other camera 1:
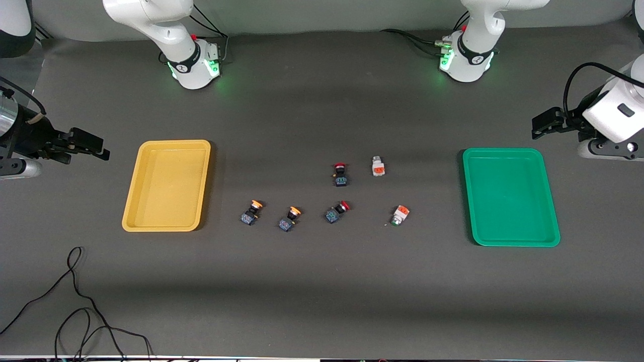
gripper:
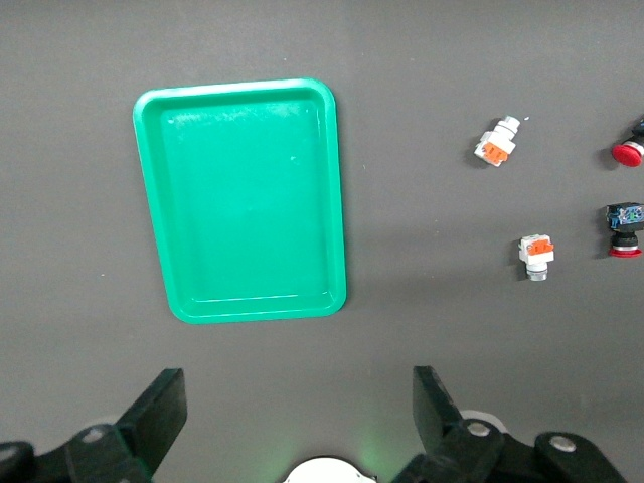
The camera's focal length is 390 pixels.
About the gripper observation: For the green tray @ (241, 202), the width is 263 mm.
